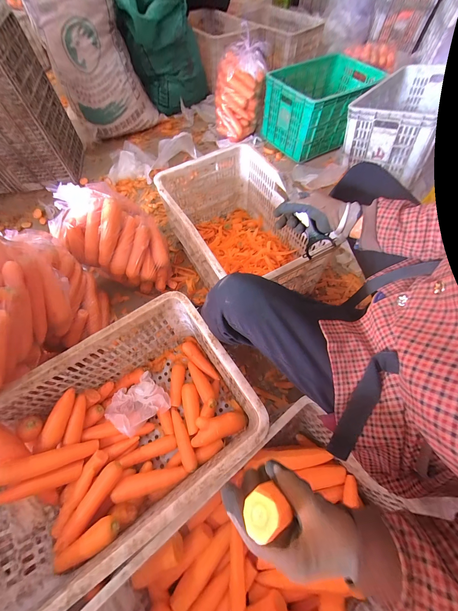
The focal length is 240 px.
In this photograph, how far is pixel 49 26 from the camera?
1021mm

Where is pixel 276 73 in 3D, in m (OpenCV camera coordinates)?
(0.226, -1.097, 1.123)

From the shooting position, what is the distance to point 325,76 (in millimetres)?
1255

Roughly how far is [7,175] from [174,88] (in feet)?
3.150

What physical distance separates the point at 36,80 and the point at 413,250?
147.3 centimetres

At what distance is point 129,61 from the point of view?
1.186 metres

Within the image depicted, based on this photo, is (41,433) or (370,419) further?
(41,433)

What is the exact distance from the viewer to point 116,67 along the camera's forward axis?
114.1 centimetres

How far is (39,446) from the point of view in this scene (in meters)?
0.533

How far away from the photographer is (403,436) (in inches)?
12.60

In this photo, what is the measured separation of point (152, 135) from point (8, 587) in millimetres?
1702

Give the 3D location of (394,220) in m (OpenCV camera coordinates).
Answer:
(0.279, -0.143, 0.400)

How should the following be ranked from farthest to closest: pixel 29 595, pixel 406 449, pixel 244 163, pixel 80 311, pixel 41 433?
pixel 244 163 > pixel 80 311 > pixel 41 433 > pixel 29 595 > pixel 406 449

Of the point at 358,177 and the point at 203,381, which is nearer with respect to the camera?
the point at 358,177

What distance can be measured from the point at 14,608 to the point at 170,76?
191.5cm

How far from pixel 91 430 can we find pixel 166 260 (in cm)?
53.9

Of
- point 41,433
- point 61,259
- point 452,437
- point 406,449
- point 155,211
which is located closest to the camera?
point 452,437

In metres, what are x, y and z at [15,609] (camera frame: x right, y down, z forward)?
(-0.339, 0.483, 0.377)

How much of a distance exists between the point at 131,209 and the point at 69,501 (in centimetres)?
78.2

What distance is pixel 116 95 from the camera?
1.182 m

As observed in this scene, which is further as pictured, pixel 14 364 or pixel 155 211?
pixel 155 211

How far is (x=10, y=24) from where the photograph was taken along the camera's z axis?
33.45 inches

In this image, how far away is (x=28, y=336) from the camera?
20.04 inches
